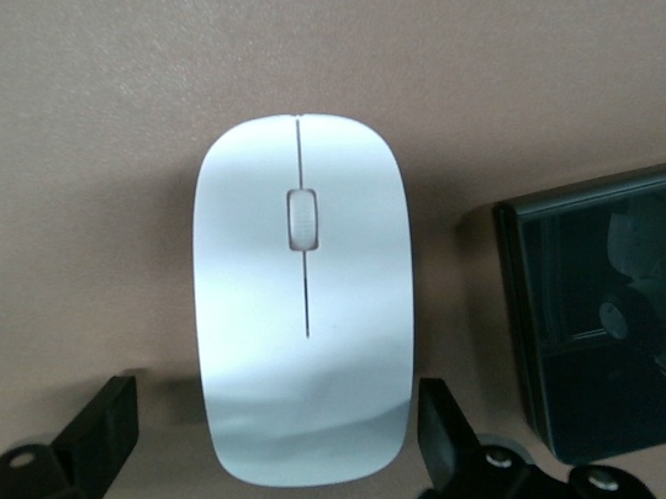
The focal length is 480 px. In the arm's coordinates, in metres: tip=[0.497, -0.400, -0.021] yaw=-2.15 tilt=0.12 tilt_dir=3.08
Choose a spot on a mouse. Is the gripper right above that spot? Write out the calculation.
Mouse: pixel (302, 300)
Going straight down, the gripper lands at: (278, 389)
Error right in the picture ≈ 0.008 m
Error up in the picture ≈ 0.045 m
Picture right, in the arm's axes = (cos(yaw), sin(yaw)) = (cos(-2.15), sin(-2.15)) = (-0.547, -0.837)
Picture up, in the arm's axes = (-sin(yaw), cos(yaw)) = (0.837, -0.547)
Move = error right × picture right + error up × picture up = 0.008 × (-0.547, -0.837) + 0.045 × (0.837, -0.547) = (0.033, -0.031) m
Target = tip + move = (0.497, -0.400) + (0.033, -0.031) = (0.530, -0.431) m
Length of the move = √(0.033² + (-0.031)²) = 0.045 m
Lined up (within 0.02 m)? 0.045 ≥ 0.02, so no
